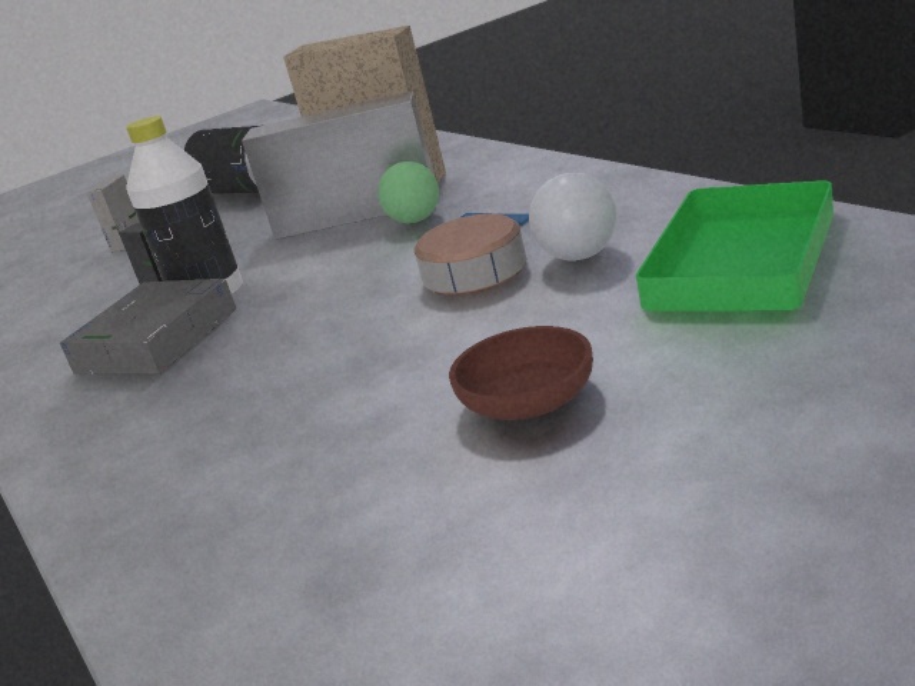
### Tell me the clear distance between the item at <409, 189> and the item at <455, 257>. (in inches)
4 inches

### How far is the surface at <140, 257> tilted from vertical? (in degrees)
1°

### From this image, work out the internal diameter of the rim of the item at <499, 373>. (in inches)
3 inches

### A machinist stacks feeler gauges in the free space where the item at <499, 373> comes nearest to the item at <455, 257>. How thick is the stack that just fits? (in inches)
5 inches

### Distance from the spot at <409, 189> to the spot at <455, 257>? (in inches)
7 inches

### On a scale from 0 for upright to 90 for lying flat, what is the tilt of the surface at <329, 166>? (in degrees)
0°

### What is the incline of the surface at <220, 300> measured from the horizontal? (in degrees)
90°

